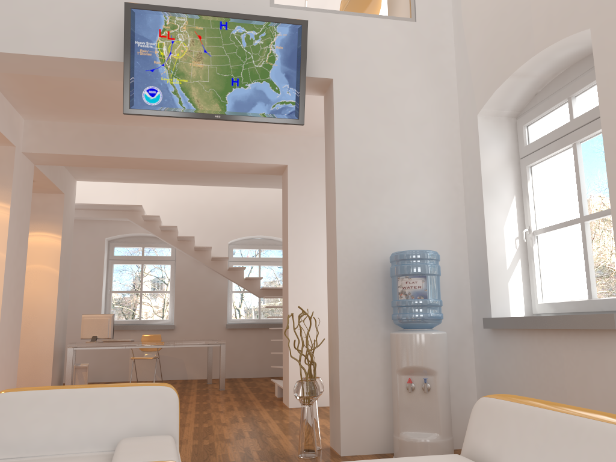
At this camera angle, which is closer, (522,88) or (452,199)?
(522,88)

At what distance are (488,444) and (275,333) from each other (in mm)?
8419

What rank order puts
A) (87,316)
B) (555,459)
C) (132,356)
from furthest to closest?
(132,356), (87,316), (555,459)

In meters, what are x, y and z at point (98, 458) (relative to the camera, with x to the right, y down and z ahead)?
(-0.97, 1.05, 2.48)

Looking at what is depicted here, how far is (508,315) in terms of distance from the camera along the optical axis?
4.07 m

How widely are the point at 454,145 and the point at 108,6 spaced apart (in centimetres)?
304

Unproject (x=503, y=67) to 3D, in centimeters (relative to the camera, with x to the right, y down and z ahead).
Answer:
(145, -122, 396)

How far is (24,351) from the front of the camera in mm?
7711

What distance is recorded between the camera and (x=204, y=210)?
10493mm

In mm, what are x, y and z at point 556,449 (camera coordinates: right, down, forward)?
(816, 717, 1749)

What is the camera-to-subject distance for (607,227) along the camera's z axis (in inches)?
227

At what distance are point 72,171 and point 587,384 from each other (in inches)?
306

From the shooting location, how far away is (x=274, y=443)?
4.40 meters

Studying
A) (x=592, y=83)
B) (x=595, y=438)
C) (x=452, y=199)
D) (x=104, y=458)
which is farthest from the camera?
(x=452, y=199)

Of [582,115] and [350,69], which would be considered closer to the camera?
[582,115]

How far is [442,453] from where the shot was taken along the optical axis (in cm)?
363

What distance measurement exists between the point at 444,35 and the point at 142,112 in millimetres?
2709

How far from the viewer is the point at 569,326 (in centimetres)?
308

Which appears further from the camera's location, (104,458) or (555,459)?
(104,458)

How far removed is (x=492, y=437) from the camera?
2094mm

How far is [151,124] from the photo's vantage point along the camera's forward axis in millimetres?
6507

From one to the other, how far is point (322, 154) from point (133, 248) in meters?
6.80

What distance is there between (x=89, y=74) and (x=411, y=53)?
2.71 meters
